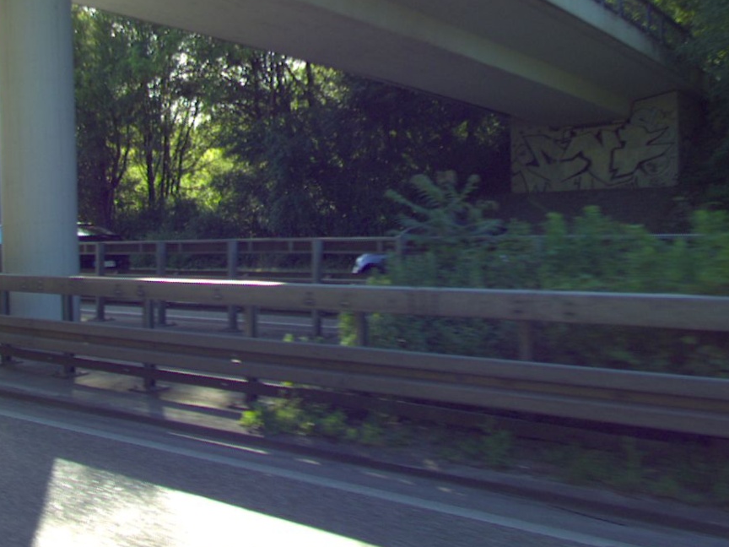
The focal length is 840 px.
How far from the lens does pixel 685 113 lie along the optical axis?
1105 inches

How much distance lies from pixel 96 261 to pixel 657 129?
811 inches

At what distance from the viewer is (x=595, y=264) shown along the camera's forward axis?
738 cm

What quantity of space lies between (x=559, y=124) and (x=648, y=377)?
24768mm

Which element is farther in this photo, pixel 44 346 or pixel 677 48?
pixel 677 48

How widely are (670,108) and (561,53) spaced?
741 cm

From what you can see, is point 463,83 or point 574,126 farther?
point 574,126

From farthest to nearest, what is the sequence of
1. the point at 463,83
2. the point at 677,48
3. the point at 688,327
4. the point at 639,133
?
the point at 639,133
the point at 677,48
the point at 463,83
the point at 688,327

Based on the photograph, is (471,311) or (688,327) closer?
(688,327)

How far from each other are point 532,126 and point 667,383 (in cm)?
2568

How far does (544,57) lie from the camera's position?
21494mm

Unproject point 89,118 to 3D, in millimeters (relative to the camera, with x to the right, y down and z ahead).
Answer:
(-12100, -6641, 35651)

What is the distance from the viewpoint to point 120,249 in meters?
12.1

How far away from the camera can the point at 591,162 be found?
28.7 meters

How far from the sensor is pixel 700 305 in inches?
198

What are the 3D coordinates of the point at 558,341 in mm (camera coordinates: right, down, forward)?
(1388, 472, 6465)

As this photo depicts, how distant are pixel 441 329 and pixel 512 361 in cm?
145

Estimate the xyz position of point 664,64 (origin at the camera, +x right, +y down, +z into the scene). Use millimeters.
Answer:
(7941, -5502, 23949)

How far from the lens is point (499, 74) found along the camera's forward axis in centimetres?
2052

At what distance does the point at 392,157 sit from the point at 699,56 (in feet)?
28.5

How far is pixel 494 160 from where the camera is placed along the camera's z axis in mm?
32566

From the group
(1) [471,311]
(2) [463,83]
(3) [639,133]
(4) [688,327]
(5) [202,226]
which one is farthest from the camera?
(5) [202,226]

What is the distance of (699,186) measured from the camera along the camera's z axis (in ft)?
85.5
